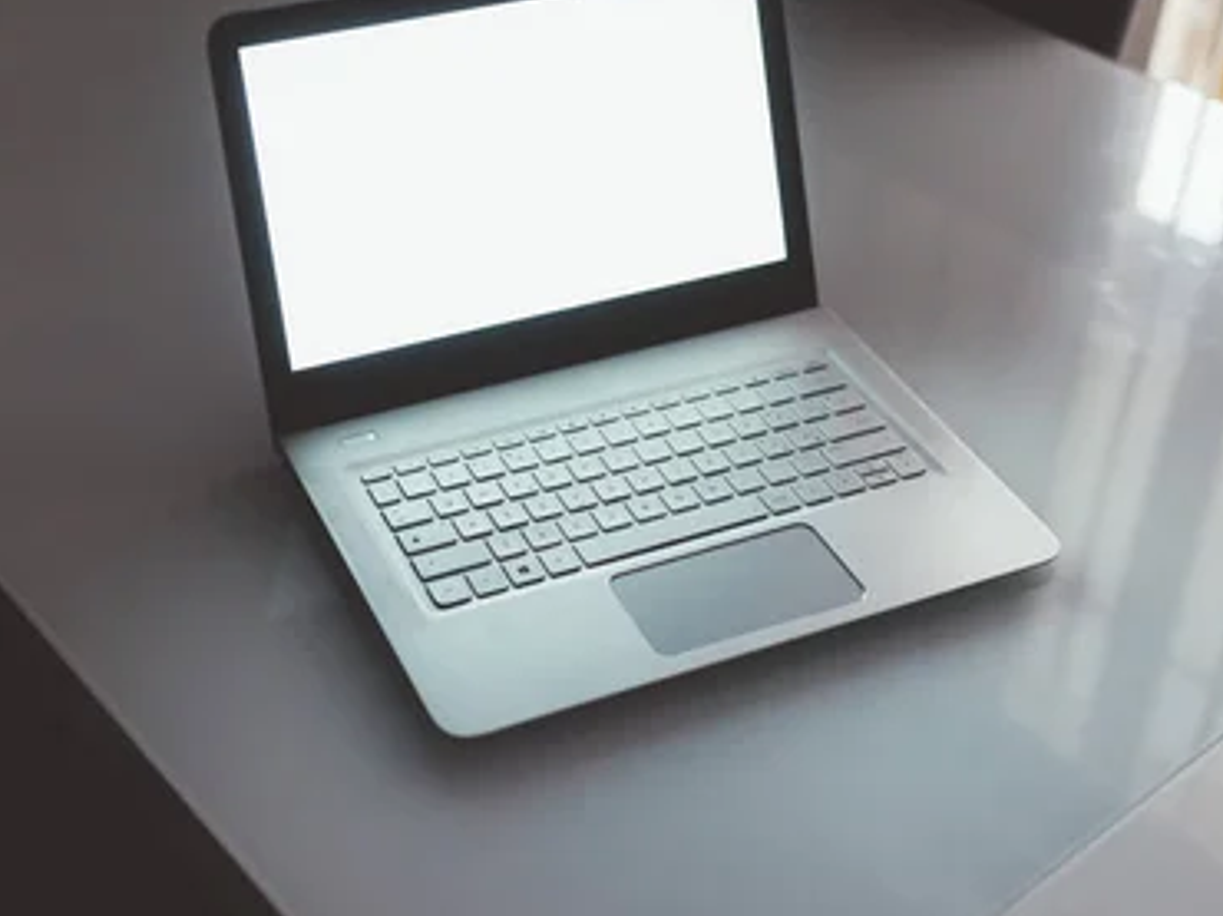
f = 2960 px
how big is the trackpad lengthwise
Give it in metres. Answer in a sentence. The length of the trackpad is about 0.11 metres.
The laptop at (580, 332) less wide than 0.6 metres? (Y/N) Y.
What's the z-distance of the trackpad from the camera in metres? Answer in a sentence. The distance from the camera to the trackpad is 1.53 metres.
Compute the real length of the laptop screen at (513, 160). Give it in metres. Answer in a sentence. Measured end to end, the laptop screen at (513, 160) is approximately 0.29 metres.
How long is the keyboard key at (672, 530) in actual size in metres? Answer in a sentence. The true length of the keyboard key at (672, 530), not its pixel size, is 0.10 metres.
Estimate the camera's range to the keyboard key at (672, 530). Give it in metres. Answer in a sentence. The depth of the keyboard key at (672, 530) is 1.55 metres.
